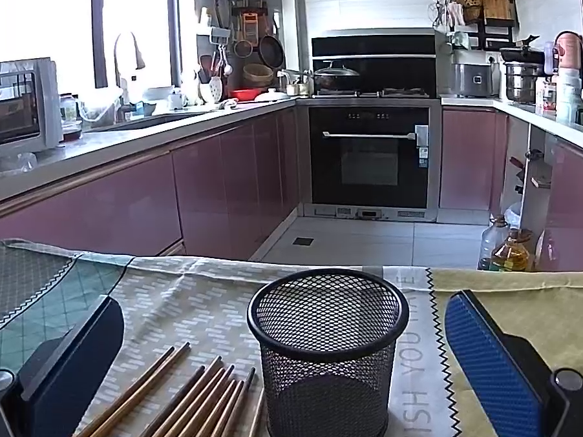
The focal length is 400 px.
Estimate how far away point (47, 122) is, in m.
0.90
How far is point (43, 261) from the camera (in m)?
0.47
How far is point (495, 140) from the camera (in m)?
2.14
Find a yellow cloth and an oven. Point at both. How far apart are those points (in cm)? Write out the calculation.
Yellow cloth: pixel (543, 308), depth ≈ 31.7 cm
Oven: pixel (374, 151), depth ≈ 242.3 cm
Difference in the image plane ≈ 47.4 cm
Depth difference = 242.3 − 31.7 = 210.6 cm
Total distance = √(difference in the image plane² + depth difference²) = √(47.4² + 210.6²) = 215.9 cm
